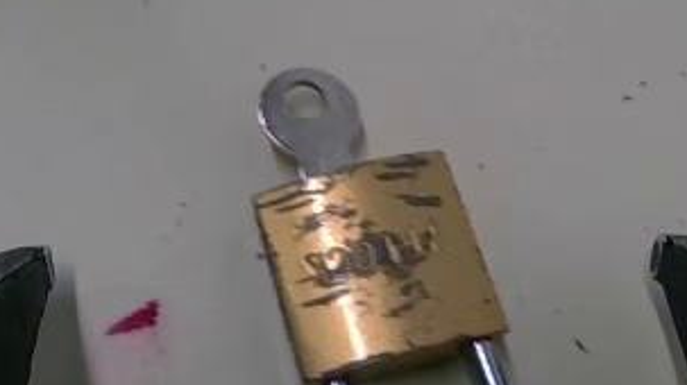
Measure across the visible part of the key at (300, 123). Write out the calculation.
Actual size ≈ 1.3 cm
Edge pixels: (266, 135), (357, 105)
Size in pixels = √((357 − 266)² + (135 − 105)²) = 96 px
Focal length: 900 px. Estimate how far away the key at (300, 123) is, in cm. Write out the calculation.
Depth = focal length × actual size ÷ size in pixels = 900 × 1.3 ÷ 96 = 12.2 cm
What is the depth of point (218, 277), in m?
0.107
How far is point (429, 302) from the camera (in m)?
0.097
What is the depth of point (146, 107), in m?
0.116
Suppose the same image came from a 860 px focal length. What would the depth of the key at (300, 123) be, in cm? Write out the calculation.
Depth = focal length × actual size ÷ size in pixels = 860 × 1.3 ÷ 96 = 11.6 cm
